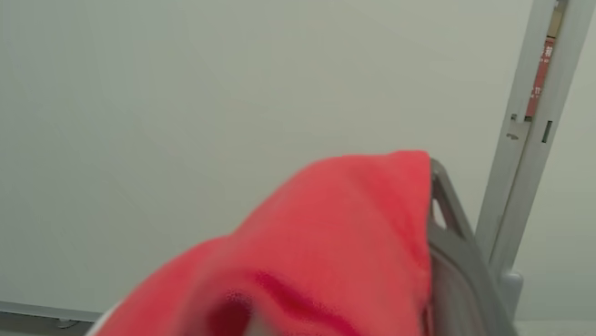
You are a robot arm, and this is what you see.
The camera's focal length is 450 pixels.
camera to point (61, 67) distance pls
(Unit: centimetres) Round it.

About 60 centimetres.

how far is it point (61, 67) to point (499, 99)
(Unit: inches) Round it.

About 22 inches.

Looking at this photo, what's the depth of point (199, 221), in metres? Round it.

About 0.67 metres.

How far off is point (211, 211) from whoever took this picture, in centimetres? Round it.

About 66 centimetres.

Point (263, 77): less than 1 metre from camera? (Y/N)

Y.

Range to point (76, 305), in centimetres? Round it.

About 75 centimetres.

